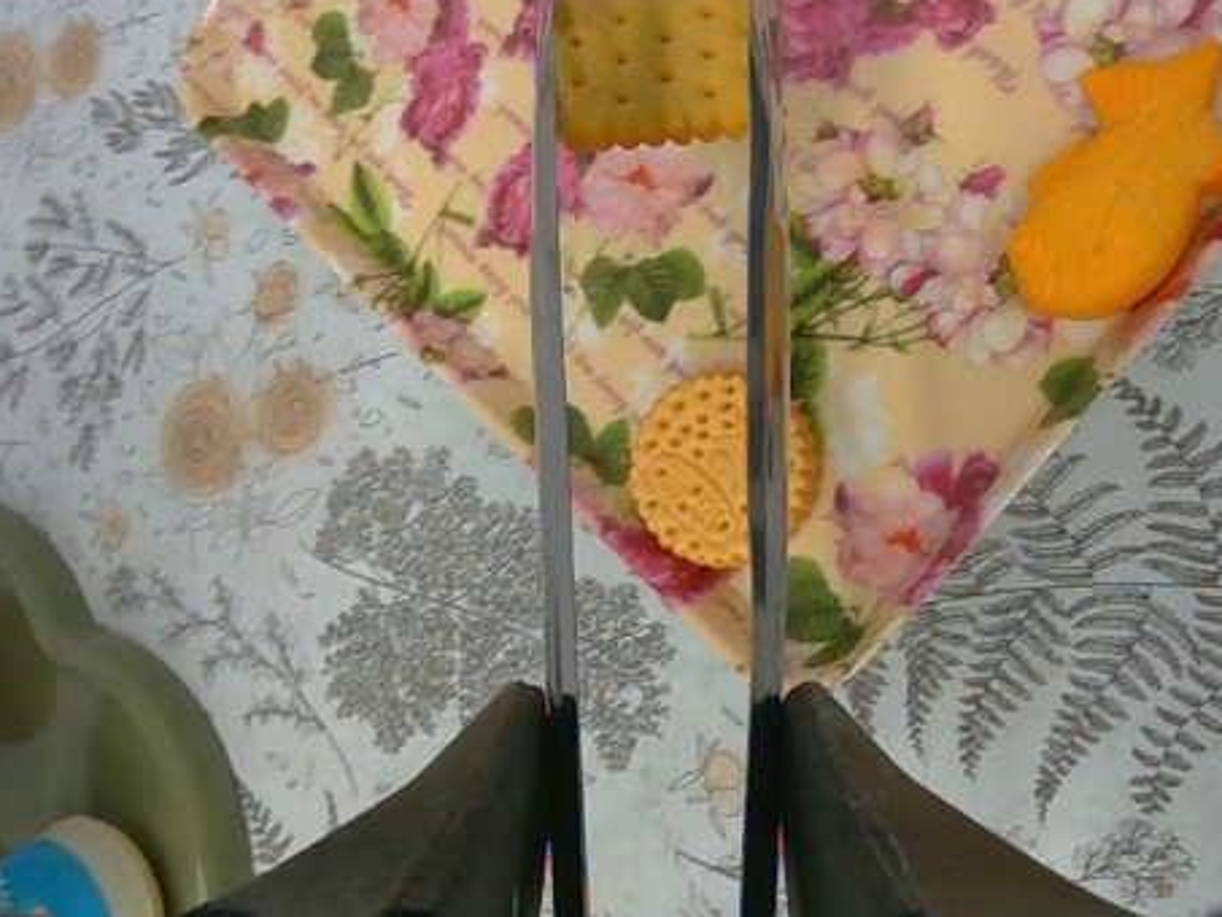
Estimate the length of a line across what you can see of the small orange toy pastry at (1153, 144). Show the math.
Physical span ≈ 6.3 cm
Opposite edges: (1064, 316), (1208, 41)
Span in pixels = sqrt((1208 - 1064)^2 + (316 - 41)^2) = 310 px
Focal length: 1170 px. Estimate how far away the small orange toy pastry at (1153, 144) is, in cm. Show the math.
Distance = focal length * physical span / span in pixels = 1170 * 6.3 / 310 = 23.8 cm
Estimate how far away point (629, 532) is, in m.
0.296
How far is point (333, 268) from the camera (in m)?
0.338
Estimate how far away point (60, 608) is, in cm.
40.1
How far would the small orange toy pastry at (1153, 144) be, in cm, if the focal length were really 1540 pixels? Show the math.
Distance = focal length * physical span / span in pixels = 1540 * 6.3 / 310 = 31.3 cm
